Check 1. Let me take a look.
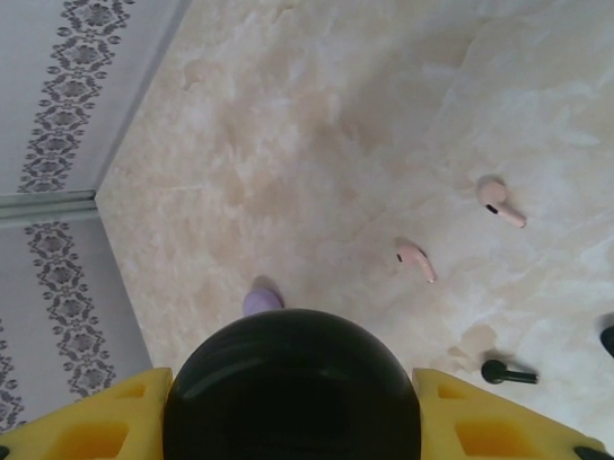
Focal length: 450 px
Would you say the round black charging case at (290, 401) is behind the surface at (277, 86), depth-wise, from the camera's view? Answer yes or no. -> no
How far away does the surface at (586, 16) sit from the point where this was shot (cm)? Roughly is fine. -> about 23 cm
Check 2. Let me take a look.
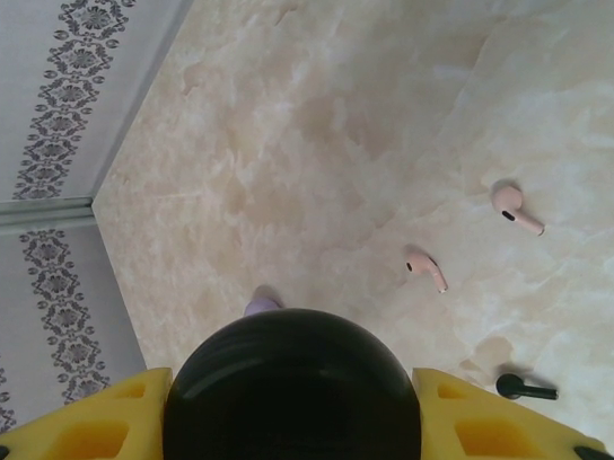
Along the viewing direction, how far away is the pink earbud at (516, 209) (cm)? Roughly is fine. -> about 26 cm
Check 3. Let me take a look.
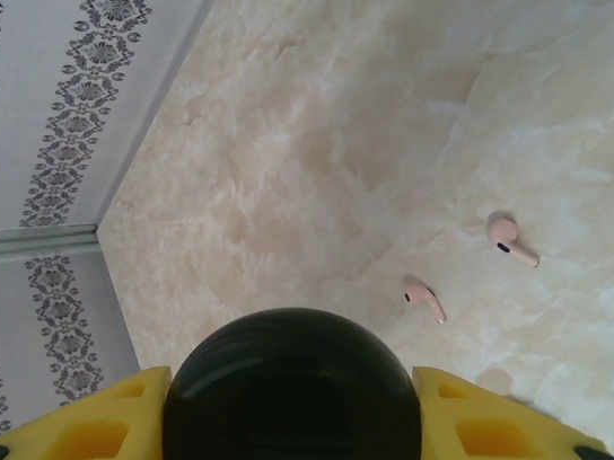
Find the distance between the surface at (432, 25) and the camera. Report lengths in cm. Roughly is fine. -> about 29 cm
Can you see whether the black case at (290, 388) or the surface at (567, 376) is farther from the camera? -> the surface at (567, 376)
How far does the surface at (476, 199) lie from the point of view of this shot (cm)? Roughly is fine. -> about 28 cm
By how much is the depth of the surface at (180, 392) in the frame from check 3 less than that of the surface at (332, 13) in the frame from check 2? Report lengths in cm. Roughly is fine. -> 25 cm
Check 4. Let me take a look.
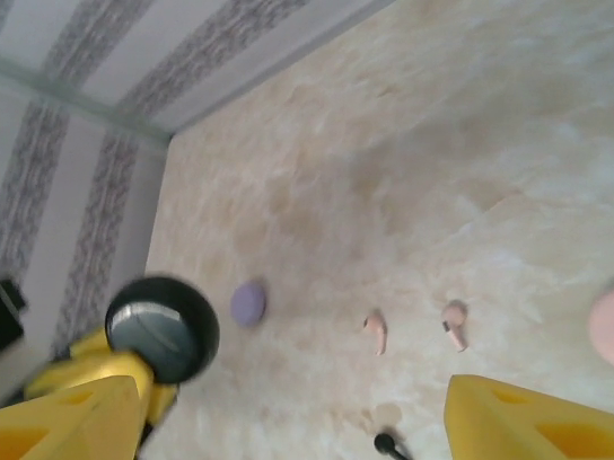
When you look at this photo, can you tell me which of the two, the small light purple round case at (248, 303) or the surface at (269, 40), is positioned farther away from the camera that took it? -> the surface at (269, 40)
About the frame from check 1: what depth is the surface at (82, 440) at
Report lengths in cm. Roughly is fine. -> about 7 cm
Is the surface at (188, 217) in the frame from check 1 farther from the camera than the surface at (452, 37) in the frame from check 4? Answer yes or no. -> yes
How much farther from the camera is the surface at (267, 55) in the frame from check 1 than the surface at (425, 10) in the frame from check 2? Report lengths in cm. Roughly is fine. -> 12 cm
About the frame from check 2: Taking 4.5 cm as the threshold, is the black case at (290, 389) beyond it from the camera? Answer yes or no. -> yes
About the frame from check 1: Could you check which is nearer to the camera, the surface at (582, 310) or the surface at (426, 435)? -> the surface at (426, 435)
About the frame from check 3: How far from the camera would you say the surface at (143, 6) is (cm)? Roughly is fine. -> about 46 cm
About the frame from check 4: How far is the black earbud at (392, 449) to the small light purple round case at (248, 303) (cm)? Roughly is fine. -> about 23 cm
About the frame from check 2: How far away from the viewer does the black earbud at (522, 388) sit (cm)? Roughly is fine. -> about 27 cm
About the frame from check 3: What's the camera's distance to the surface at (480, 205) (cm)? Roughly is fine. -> about 28 cm
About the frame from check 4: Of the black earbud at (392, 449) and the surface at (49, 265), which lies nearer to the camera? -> the black earbud at (392, 449)
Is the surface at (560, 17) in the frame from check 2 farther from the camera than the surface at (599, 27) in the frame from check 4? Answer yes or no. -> no
